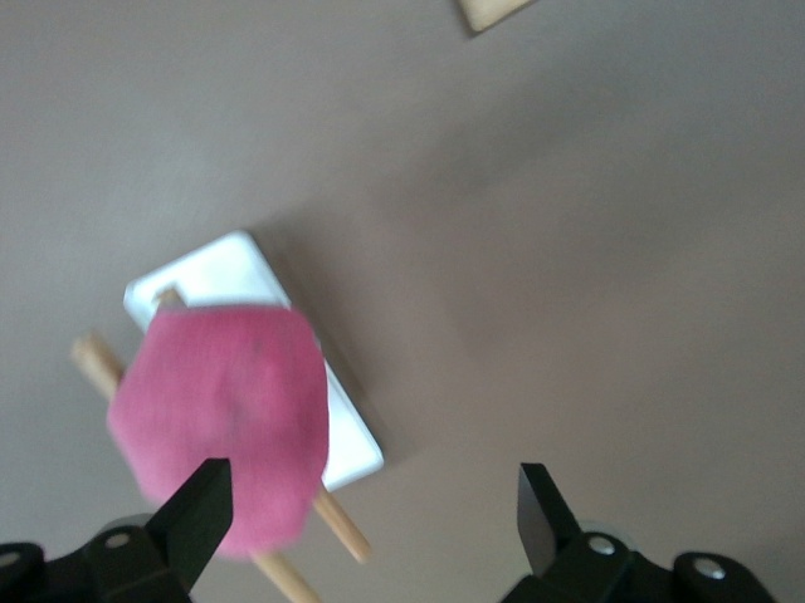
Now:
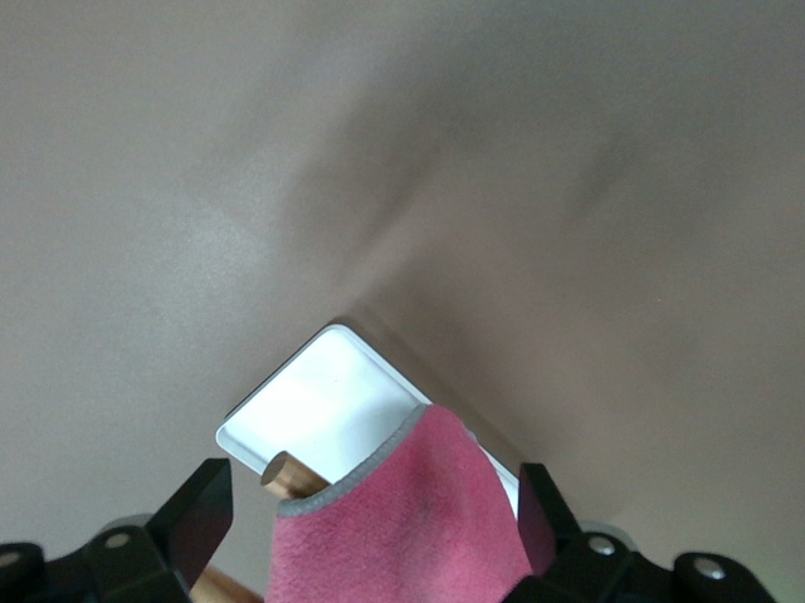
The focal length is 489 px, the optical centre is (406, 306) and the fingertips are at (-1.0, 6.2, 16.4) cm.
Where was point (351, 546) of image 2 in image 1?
[199, 342]
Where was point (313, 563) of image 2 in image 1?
[168, 348]
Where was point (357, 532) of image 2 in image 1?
[203, 339]
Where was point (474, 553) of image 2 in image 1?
[284, 394]
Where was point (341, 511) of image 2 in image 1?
[198, 318]
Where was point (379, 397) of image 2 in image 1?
[257, 297]
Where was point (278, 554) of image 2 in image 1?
[149, 335]
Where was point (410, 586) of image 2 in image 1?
[231, 388]
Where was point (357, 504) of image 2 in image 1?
[207, 322]
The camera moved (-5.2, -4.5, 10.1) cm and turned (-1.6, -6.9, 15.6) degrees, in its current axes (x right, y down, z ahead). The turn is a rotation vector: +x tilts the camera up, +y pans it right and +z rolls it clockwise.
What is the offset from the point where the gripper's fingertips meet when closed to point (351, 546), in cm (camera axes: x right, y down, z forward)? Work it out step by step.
Same point in image 1: (199, 342)
Lens distortion: small
With the camera's turn undone = (199, 342) rotated by (1.6, 6.9, -15.6) degrees = (280, 371)
Disparity in y = 371 - 546 = -175 px
Pixels from centre = 371 - 306 = 65 px
Depth = (focal length * move down - pixels from centre * move ahead) / disparity = (489 * (-4.5) - 65 * 10.1) / (-175) = (-2200.5 - 656.5) / (-175) = -2857 / (-175) = 16.3 cm
Right of the camera = (x - centre x) * depth / focal length = (351 - 406) * 16.3 / 489 = -1.8 cm
Down from the camera = (y - centre y) * depth / focal length = (546 - 306) * 16.3 / 489 = 8.0 cm
From the fingertips = (right, down, depth) - fingertips = (-1.8, 8.0, 16.3) - (-1.0, 6.2, 16.4) = (-0.8, 1.8, -0.1) cm
Between the fingers? no
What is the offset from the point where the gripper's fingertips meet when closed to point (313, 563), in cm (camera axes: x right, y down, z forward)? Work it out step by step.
Same point in image 1: (168, 348)
Lens distortion: small
With the camera's turn undone = (168, 348) rotated by (1.6, 6.9, -15.6) degrees = (254, 384)
Disparity in y = 384 - 563 = -179 px
Pixels from centre = 384 - 306 = 78 px
Depth = (focal length * move down - pixels from centre * move ahead) / disparity = (489 * (-4.5) - 78 * 10.1) / (-179) = (-2200.5 - 787.8) / (-179) = -2988.3 / (-179) = 16.7 cm
Right of the camera = (x - centre x) * depth / focal length = (313 - 406) * 16.7 / 489 = -3.2 cm
Down from the camera = (y - centre y) * depth / focal length = (563 - 306) * 16.7 / 489 = 8.8 cm
From the fingertips = (right, down, depth) - fingertips = (-3.2, 8.8, 16.7) - (-1.0, 6.2, 16.4) = (-2.2, 2.6, 0.3) cm
Between the fingers? no
